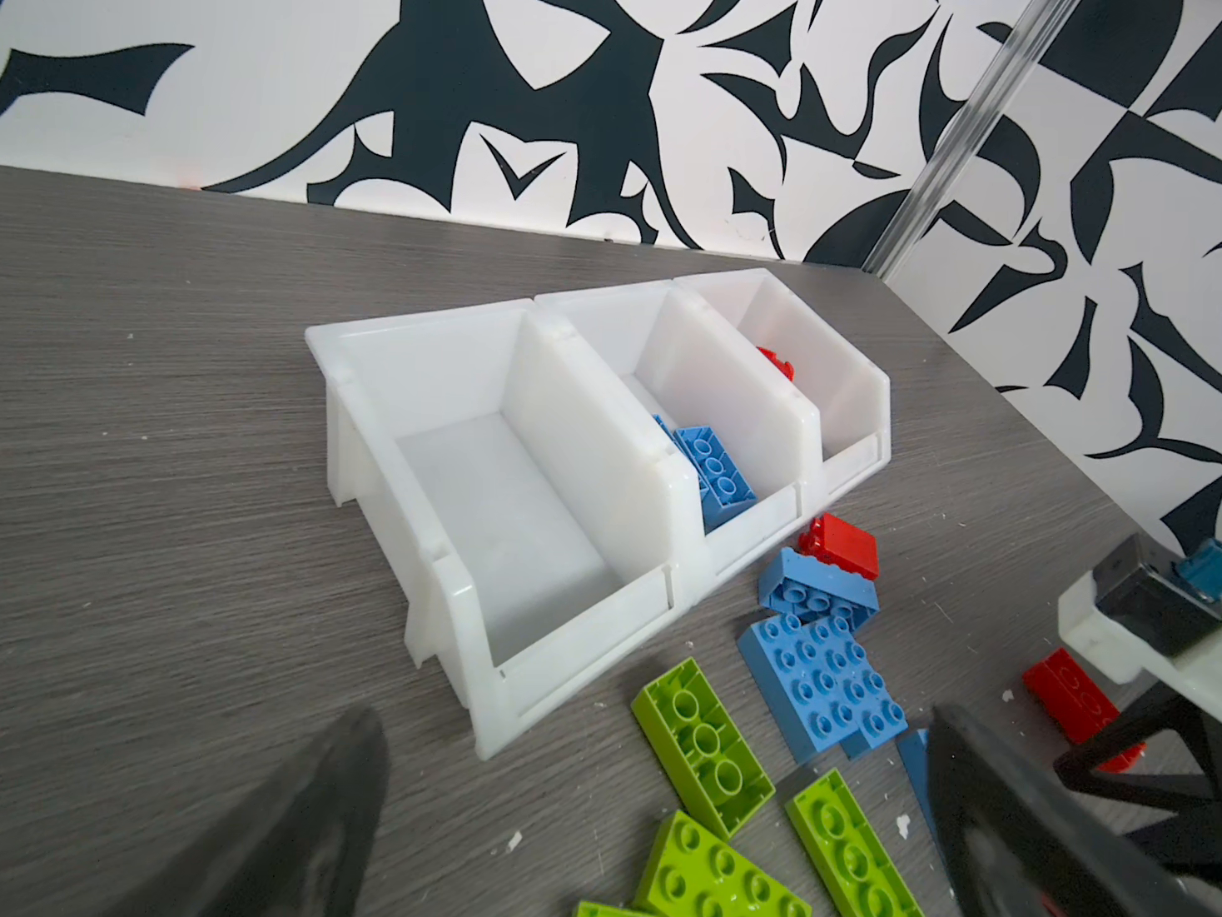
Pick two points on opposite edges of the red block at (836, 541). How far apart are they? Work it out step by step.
Actual span ~ 4.8 cm
Edge pixels: (806, 530), (878, 558)
Span in pixels = sqrt((878 - 806)**2 + (558 - 530)**2) = 77 px
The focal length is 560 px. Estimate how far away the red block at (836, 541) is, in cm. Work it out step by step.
Depth = focal length * actual span / span in pixels = 560 * 4.8 / 77 = 34.9 cm
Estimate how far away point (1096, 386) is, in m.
0.700
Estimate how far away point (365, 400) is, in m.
0.241
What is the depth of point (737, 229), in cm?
73.3
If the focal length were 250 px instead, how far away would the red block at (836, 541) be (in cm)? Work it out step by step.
Depth = focal length * actual span / span in pixels = 250 * 4.8 / 77 = 15.6 cm
